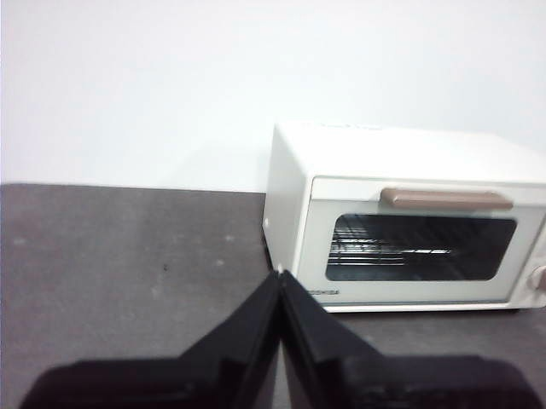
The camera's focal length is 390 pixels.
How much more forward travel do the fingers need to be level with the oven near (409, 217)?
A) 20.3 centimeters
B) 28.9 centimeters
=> B
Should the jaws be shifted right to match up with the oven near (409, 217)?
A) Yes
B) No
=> A
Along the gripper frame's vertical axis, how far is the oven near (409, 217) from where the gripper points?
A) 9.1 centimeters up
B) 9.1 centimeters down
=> B
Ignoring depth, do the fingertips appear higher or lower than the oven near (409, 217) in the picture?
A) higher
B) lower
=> B
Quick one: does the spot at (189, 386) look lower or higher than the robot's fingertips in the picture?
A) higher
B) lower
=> B
